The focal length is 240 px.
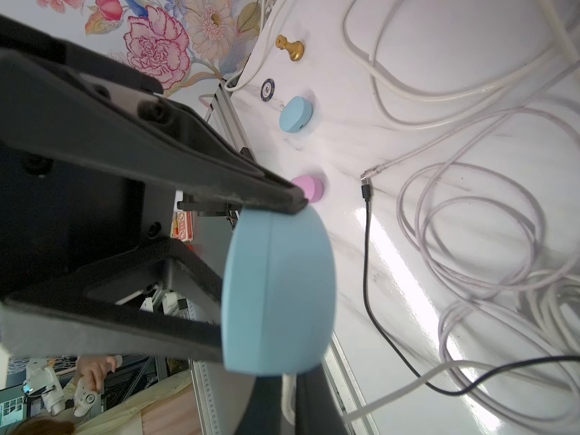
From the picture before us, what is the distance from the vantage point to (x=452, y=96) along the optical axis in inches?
9.62

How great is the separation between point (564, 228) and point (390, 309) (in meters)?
0.167

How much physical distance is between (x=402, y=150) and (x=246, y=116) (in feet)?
1.155

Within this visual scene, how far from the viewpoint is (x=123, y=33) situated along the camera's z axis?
1.461ft

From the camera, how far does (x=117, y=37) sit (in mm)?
445

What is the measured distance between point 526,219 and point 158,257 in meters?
0.281

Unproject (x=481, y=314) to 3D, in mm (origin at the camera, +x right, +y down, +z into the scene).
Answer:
(175, 83, 235)

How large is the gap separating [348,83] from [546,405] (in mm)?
360

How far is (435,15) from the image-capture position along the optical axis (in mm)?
260

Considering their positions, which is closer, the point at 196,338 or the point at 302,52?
the point at 196,338

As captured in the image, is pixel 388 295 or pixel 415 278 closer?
pixel 415 278

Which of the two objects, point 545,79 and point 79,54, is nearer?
point 79,54

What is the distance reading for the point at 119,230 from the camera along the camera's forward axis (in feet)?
0.333

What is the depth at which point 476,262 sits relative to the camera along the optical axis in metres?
0.240

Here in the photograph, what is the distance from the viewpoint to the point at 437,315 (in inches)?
10.37

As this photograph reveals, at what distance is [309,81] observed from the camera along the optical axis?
1.275 feet

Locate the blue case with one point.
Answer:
[279,289]

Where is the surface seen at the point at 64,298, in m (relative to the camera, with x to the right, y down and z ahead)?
(-0.071, 0.024, 0.074)
